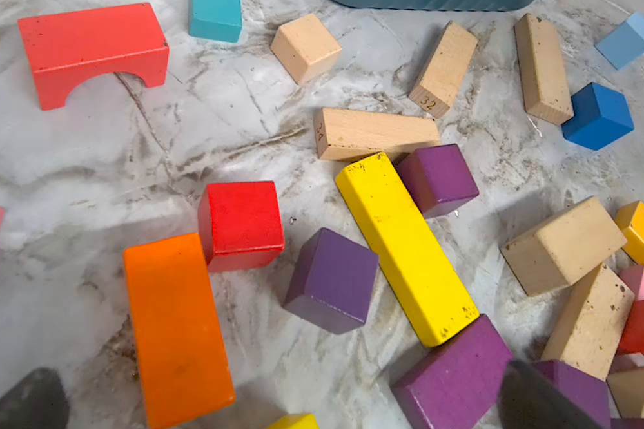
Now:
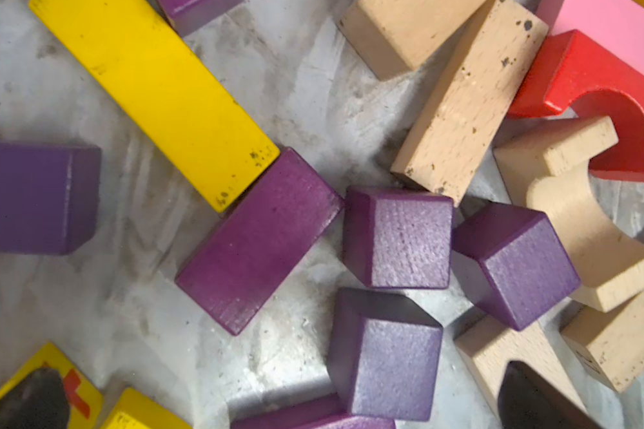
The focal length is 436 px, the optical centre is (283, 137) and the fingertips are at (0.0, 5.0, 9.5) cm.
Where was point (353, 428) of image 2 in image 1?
out of view
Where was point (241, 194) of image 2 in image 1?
[454, 335]
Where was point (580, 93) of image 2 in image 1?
out of view
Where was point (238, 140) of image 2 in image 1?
[455, 295]
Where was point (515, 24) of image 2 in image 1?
[614, 285]
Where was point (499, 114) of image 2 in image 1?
[615, 342]
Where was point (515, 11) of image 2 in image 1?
[613, 277]
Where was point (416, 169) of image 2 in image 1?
[567, 361]
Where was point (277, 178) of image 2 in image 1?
[478, 332]
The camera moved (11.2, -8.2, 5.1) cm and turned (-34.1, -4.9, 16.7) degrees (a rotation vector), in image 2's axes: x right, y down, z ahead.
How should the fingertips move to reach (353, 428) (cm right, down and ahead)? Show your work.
In image 1: out of view, so can't triangulate
Depth by eye ≈ 15.1 cm
Right of the camera ≈ 2.4 cm
Down from the camera ≈ 9.4 cm
From the fingertips = (right, down, depth) − fingertips = (2.4, 9.4, 15.1) − (0.0, 5.0, 9.5) = (2.4, 4.4, 5.6) cm
Between the fingers? no
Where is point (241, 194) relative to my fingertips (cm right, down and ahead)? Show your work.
In image 1: (454, 335)
Lens distortion: small
Without the rotation = (454, 335) rotated by (34.1, 4.9, -16.7) degrees = (501, 6)
Parallax in x = 501 − 241 = 260 px
Pixels from centre = 501 − 283 = 218 px
Depth = (focal length × move right − pixels from centre × move ahead) / parallax = (436 × 11.2 − 218 × 5.1) / 260 = (4883.2 − 1111.8) / 260 = 3771.4 / 260 = 14.5 cm
Right of the camera = (x − centre x) × depth / focal length = (241 − 283) × 14.5 / 436 = -1.4 cm
Down from the camera = (y − centre y) × depth / focal length = (194 − 137) × 14.5 / 436 = 1.9 cm
From the fingertips = (right, down, depth) − fingertips = (-1.4, 1.9, 14.5) − (0.0, 5.0, 9.5) = (-1.4, -3.1, 5.0) cm
Between the fingers? no
